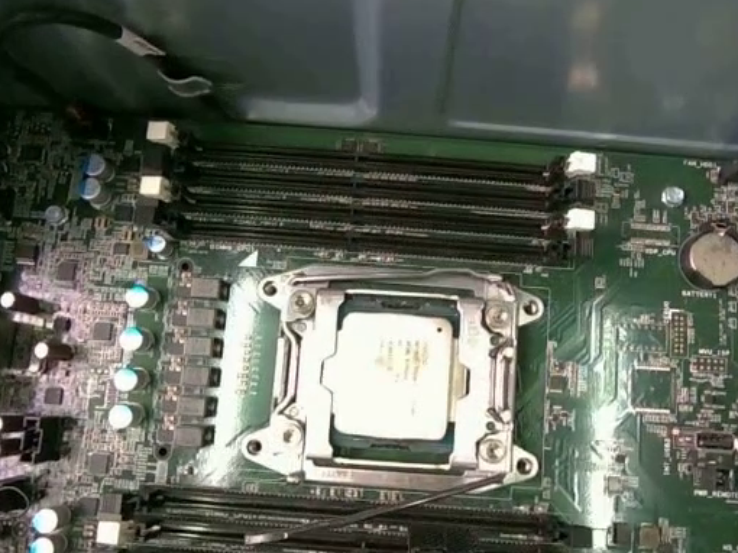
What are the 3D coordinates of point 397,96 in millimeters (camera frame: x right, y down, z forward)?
(10, -61, 196)

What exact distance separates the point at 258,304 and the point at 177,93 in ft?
0.260

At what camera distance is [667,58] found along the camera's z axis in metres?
0.161

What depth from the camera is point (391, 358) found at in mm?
196

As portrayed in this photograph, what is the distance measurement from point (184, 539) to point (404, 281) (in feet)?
0.381

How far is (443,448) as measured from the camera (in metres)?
0.193

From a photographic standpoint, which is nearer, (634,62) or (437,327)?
(634,62)

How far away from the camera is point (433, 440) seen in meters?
0.192

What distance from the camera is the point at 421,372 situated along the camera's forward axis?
0.637ft

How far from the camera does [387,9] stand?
15.4cm

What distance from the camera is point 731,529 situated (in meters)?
0.187

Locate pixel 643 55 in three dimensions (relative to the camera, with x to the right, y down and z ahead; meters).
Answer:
(0.078, -0.063, 0.162)

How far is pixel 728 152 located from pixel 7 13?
0.789 ft

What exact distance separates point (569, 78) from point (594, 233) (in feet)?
0.197

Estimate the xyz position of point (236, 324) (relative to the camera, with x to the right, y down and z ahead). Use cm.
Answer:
(-4.7, 1.8, 20.8)

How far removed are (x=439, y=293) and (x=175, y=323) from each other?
0.095 meters

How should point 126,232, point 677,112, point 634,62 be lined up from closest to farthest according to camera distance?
point 634,62
point 677,112
point 126,232

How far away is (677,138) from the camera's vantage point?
0.677 ft

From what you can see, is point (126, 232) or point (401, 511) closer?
point (401, 511)

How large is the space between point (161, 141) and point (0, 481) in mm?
128

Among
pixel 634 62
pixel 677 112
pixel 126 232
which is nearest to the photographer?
pixel 634 62

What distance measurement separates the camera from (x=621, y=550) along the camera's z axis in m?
0.187
